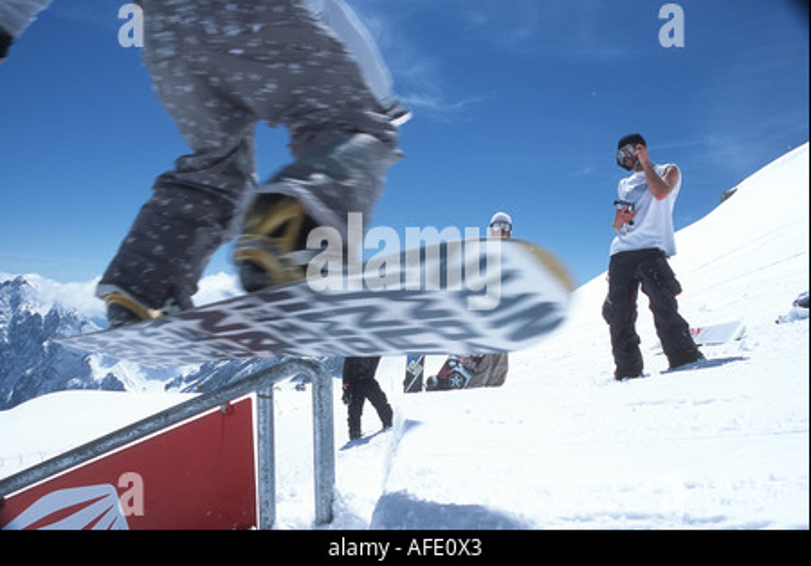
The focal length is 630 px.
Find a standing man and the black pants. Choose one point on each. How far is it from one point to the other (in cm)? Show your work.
Standing man: pixel (646, 262), depth: about 413.5 cm
Black pants: pixel (660, 307), depth: about 401.7 cm
Gap in the image plane: about 29.7 cm
Depth gap = 413.5 - 401.7 = 11.8 cm
Total distance = sqrt(gap in the image plane^2 + depth gap^2) = sqrt(29.7^2 + 11.8^2) = 32.0 cm
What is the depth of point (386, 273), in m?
1.875
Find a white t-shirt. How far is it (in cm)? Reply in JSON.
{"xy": [647, 217], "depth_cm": 410.0}
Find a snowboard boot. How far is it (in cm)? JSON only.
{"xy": [273, 244], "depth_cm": 199.8}
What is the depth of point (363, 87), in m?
2.178
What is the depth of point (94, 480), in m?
2.325
